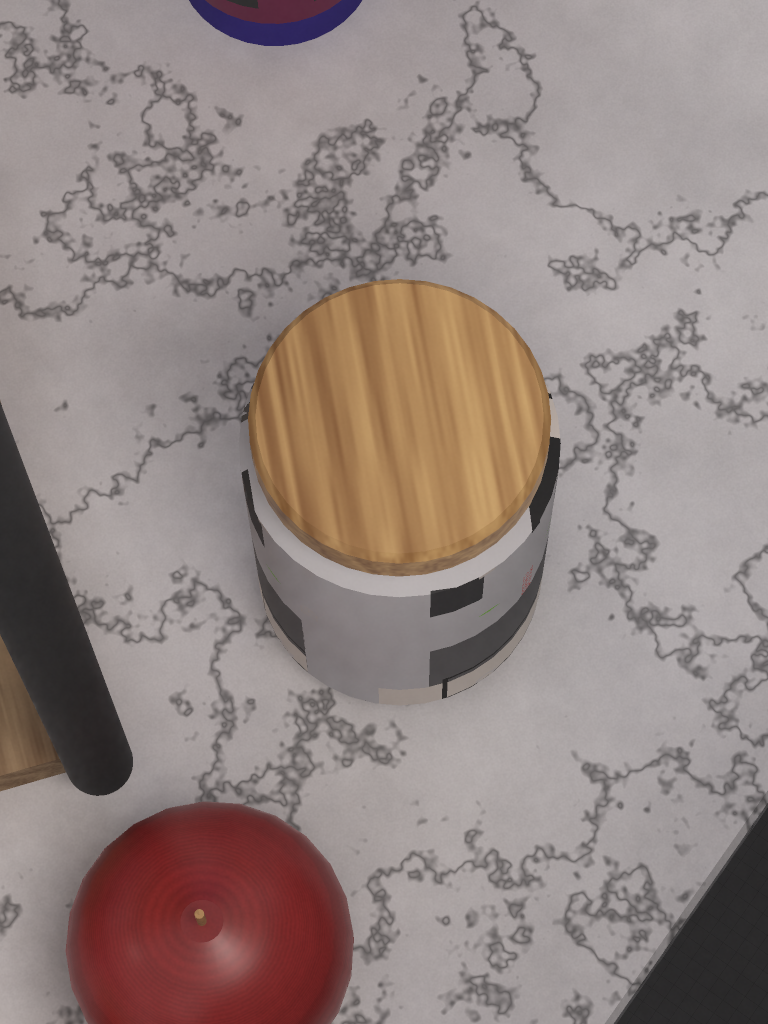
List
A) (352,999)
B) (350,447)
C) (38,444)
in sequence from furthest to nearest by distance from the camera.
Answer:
(38,444) > (352,999) > (350,447)

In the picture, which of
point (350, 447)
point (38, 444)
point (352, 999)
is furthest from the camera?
point (38, 444)

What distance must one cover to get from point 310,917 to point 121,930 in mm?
50

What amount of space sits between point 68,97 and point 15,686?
0.648 ft

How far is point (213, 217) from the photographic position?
0.90m

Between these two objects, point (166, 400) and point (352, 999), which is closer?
point (352, 999)

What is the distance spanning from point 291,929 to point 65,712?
83 millimetres

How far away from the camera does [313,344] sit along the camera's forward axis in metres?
0.74

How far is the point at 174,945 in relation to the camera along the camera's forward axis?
0.75m

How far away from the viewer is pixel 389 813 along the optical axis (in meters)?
0.83

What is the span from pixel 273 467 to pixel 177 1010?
0.15 m

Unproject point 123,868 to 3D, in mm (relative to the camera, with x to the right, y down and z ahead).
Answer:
(-69, 95, 766)

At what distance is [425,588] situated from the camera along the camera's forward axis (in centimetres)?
73.5

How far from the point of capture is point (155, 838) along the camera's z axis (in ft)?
2.52

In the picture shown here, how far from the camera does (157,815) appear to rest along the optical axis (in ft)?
2.57

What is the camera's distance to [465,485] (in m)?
0.72

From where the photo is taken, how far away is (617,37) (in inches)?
35.99

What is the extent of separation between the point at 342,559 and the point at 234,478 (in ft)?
0.48

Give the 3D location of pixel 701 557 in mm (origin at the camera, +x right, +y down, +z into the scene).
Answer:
(95, 14, 859)

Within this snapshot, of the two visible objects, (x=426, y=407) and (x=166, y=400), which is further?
(x=166, y=400)

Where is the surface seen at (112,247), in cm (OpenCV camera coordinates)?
(-8.4, -8.2, 89.2)

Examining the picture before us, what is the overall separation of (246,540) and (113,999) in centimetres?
16.1
